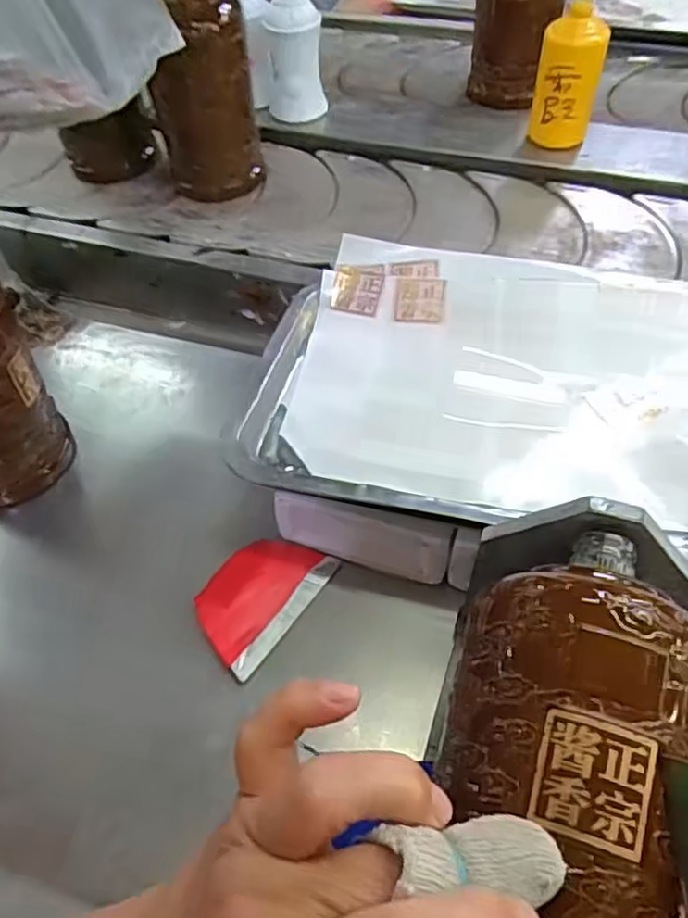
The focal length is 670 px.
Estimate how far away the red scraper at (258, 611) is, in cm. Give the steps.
Opposite edges: (337, 559), (237, 681)
Actual size ≈ 9.4 cm
Apparent size = √((337 - 237)² + (681 - 559)²) = 158 px
Depth = focal length · actual size / apparent size = 670 · 9.4 / 158 = 39.9 cm
